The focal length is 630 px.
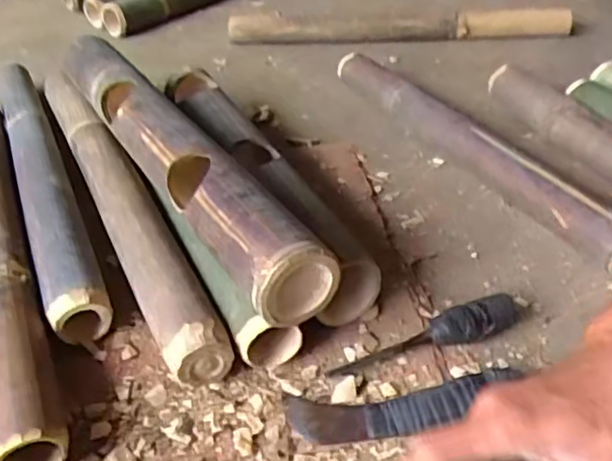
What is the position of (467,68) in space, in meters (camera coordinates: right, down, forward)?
(0.265, -0.266, 1.036)

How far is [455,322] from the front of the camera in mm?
588

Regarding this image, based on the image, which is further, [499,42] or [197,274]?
[499,42]

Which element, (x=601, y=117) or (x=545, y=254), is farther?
(x=601, y=117)

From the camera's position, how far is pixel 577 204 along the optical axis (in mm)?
679

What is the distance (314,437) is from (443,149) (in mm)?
453

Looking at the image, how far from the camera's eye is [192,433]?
531mm

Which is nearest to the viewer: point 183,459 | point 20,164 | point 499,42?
point 183,459

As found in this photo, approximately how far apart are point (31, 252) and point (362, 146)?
0.443 m

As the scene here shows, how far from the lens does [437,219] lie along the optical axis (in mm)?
761

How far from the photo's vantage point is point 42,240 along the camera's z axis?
659mm

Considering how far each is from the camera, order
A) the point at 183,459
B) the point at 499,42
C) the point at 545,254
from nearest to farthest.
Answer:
the point at 183,459 < the point at 545,254 < the point at 499,42

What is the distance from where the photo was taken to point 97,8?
4.214ft

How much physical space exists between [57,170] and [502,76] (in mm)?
611

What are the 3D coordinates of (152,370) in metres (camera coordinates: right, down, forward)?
(-0.143, 0.129, 0.585)

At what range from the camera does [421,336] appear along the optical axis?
597 millimetres

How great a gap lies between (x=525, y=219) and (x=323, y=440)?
37.6 centimetres

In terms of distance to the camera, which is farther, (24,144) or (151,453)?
(24,144)

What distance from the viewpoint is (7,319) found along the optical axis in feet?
1.854

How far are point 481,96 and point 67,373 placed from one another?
27.70 inches

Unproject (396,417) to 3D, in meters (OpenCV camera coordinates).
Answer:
(0.076, 0.155, 0.524)

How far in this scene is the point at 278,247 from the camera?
19.56 inches

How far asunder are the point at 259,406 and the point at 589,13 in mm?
987
